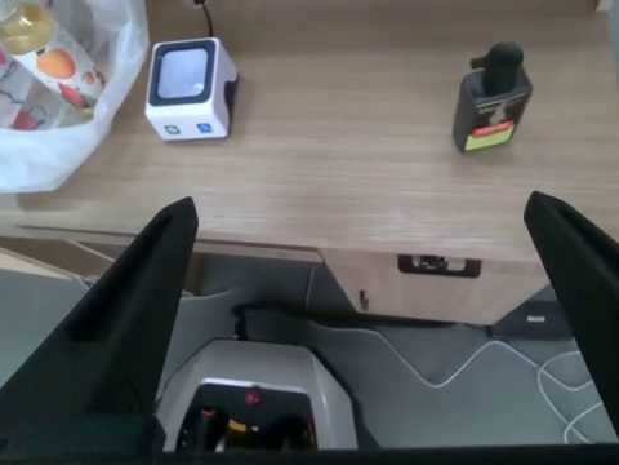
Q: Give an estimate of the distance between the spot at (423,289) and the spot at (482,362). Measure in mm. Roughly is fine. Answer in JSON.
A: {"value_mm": 472}
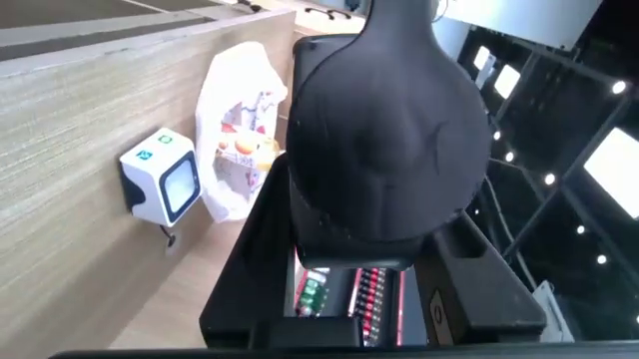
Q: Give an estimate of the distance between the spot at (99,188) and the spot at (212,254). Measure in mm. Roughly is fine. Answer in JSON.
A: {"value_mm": 382}
